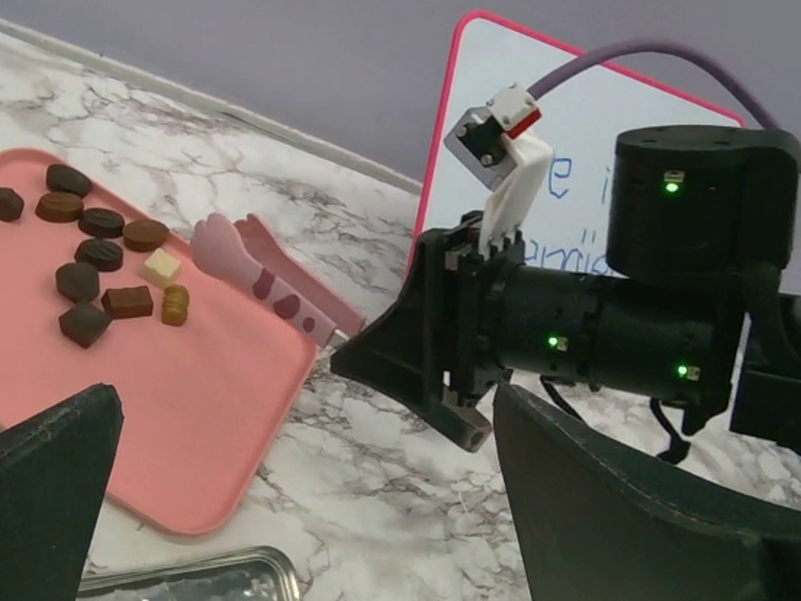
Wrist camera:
Is the chocolate at pixel (x=100, y=251) within a radius of 20 centimeters around the gripper fingertips? Yes or no?
No
Where is the brown square at pixel (x=126, y=302) left-right relative to the gripper fingers, and how far (centimetres)? Answer in a sentence.
The TCP must translate sideways to align with the brown square at pixel (x=126, y=302), by 15 centimeters to the left.
What distance separates the brown square at pixel (x=126, y=302) from the camera (centimetres)? Answer in a sentence.
The brown square at pixel (x=126, y=302) lies at roughly 47 centimeters from the camera.
